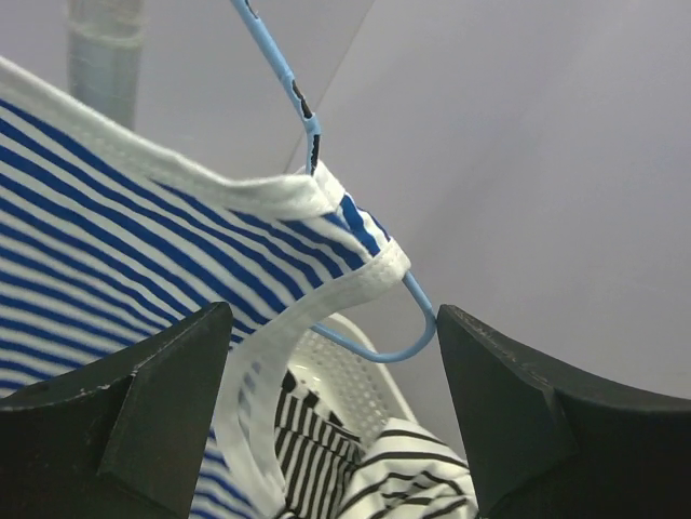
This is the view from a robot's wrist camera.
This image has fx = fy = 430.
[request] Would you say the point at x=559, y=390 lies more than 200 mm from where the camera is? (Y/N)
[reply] N
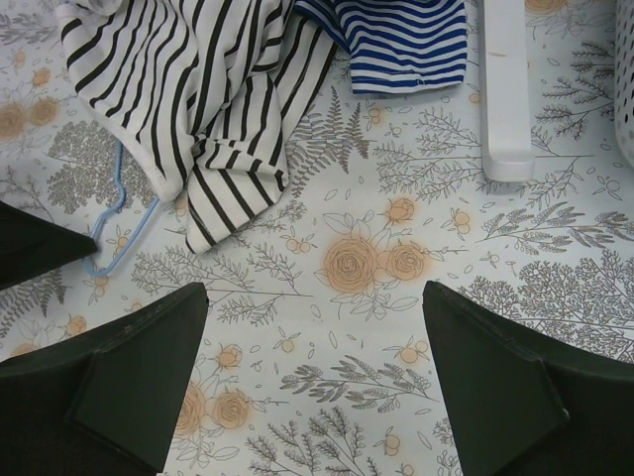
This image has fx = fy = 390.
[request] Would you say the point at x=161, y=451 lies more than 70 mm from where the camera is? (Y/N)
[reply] Y
